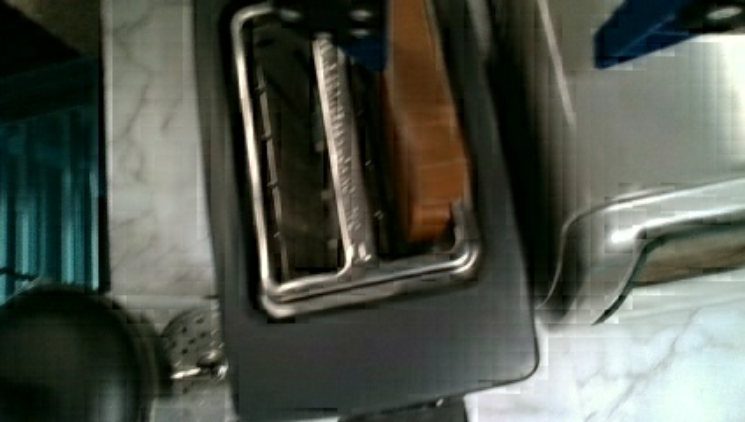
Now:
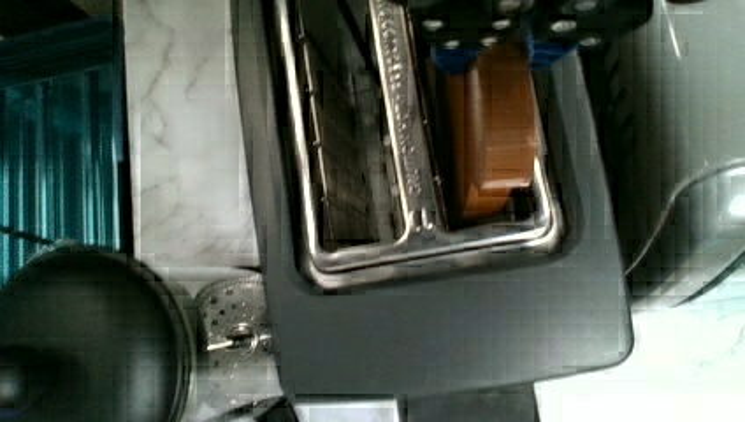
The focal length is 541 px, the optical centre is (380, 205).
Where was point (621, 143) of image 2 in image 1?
[534, 183]
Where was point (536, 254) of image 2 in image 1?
[458, 281]
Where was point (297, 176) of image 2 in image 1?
[253, 214]
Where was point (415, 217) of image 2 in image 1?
[355, 250]
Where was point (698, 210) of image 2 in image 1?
[585, 240]
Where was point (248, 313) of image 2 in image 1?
[217, 341]
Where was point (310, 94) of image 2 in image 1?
[267, 138]
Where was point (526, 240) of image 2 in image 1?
[451, 267]
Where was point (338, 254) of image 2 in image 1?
[287, 285]
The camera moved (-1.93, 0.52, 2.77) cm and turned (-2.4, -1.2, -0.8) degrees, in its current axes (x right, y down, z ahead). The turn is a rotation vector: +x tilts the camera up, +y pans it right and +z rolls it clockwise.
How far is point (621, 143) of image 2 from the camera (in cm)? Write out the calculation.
In image 1: (534, 183)
Lens distortion: small
Without the rotation = (534, 183) rotated by (2.4, 1.2, 0.8) degrees = (547, 162)
Disparity in x = 547 - 621 = -74 px
Pixels from centre = 547 - 380 = 167 px
Depth = (focal length * move right - pixels from centre * move ahead) / disparity = (541 * (-1.93) - 167 * 2.77) / (-74) = (-1044.13 - 462.59) / (-74) = -1506.72 / (-74) = 20.4 cm
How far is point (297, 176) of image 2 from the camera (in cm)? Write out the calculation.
In image 1: (253, 214)
Lens distortion: small
Without the rotation = (253, 214) rotated by (2.4, 1.2, 0.8) degrees = (265, 190)
Disparity in x = 265 - 297 = -32 px
Pixels from centre = 265 - 380 = -115 px
Depth = (focal length * move right - pixels from centre * move ahead) / disparity = (541 * (-1.93) - (-115) * 2.77) / (-32) = (-1044.13 - (-318.55)) / (-32) = -725.58 / (-32) = 22.7 cm
